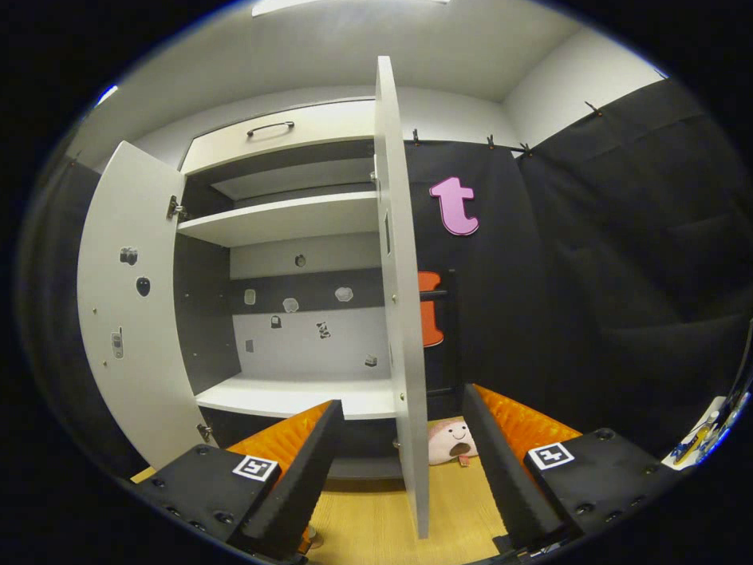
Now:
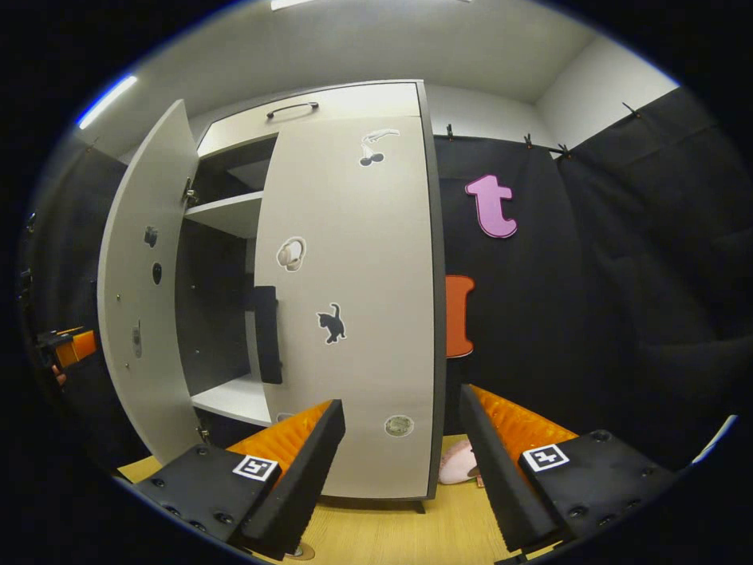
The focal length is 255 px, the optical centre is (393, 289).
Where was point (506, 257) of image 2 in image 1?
[469, 253]
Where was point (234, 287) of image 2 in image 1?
[222, 293]
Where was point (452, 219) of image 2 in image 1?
[419, 220]
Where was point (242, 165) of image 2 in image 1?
[224, 180]
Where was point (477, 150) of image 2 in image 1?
[441, 153]
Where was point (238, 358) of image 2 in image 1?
[231, 359]
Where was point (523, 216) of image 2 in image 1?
[485, 214]
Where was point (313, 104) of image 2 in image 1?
[290, 124]
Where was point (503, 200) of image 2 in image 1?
[465, 200]
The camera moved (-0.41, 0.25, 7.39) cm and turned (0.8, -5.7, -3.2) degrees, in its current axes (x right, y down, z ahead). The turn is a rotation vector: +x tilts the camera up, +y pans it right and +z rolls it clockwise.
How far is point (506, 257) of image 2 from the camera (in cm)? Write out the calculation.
Match in image 1: (469, 253)
Lens distortion: too large to triangulate
Estimated depth ≈ 82.8 cm
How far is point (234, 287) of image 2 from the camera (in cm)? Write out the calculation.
Match in image 1: (222, 293)
Lens distortion: too large to triangulate
Estimated depth ≈ 62.3 cm
